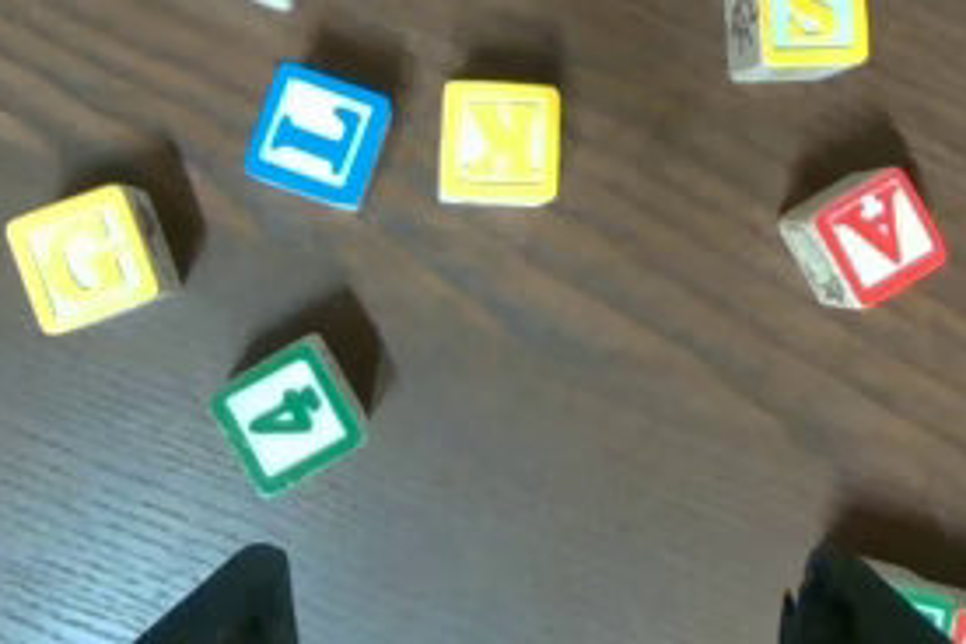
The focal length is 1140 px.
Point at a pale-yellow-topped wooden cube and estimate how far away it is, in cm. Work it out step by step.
Pixel: (92, 260)
Edges: (70, 197), (112, 312)
Span in pixels = sqrt((112 - 70)^2 + (312 - 197)^2) = 122 px
Physical span: about 3.0 cm
Distance from the camera = focal length * physical span / span in pixels = 1140 * 3.0 / 122 = 28.0 cm
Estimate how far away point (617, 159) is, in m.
0.328
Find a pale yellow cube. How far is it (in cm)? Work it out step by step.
Pixel: (498, 117)
Edges: (498, 82), (498, 204)
Span in pixels = 204 - 82 = 122 px
Physical span: about 3.2 cm
Distance from the camera = focal length * physical span / span in pixels = 1140 * 3.2 / 122 = 29.9 cm
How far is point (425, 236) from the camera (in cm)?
32.1
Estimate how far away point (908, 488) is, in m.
0.334
